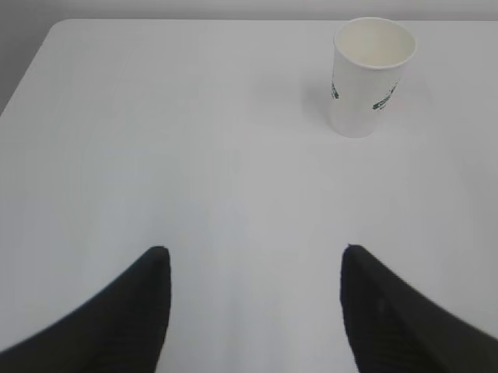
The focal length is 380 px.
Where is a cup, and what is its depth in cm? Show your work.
Pixel: (374, 48)
Edges: (334, 61), (393, 91)
Size in pixels = √((393 − 334)² + (91 − 61)²) = 66 px
True size ≈ 7.2 cm
Depth = focal length × true size ÷ size in pixels = 380 × 7.2 ÷ 66 = 41.5 cm
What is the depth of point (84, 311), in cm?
8.0
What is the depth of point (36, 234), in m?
0.387
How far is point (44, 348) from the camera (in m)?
0.068
